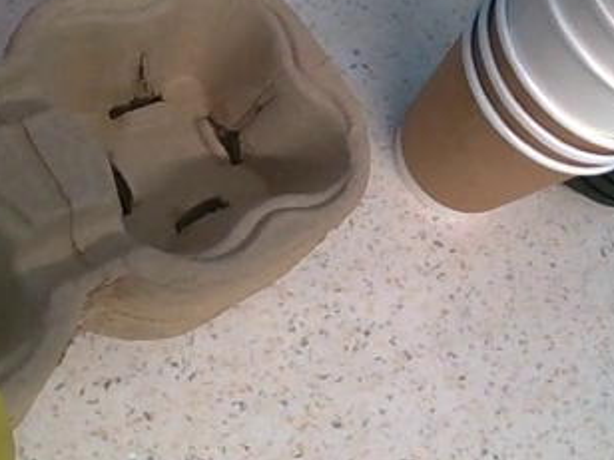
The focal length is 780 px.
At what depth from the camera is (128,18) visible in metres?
0.24

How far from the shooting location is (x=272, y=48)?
0.27 meters

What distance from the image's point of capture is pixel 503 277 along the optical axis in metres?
0.38

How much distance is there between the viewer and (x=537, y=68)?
0.26 metres

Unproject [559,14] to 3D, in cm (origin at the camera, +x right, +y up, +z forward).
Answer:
(8.0, 6.8, 23.8)

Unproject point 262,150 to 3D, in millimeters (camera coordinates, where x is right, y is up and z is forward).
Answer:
(-16, 29, 281)

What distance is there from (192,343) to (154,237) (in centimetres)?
6.9

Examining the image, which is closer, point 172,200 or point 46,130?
point 46,130

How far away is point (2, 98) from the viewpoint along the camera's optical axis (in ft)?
0.72

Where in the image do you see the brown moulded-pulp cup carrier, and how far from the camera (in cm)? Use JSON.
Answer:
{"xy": [202, 283], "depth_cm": 22.0}

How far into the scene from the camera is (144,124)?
0.893 feet

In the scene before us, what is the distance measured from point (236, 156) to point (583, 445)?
0.690 ft

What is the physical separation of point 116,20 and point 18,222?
0.07m

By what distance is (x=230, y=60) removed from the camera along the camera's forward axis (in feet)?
0.91

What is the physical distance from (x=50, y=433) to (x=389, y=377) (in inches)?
5.36

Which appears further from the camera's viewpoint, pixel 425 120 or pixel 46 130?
pixel 425 120

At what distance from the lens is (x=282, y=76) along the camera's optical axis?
0.26 m

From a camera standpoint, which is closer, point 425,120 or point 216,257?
point 216,257
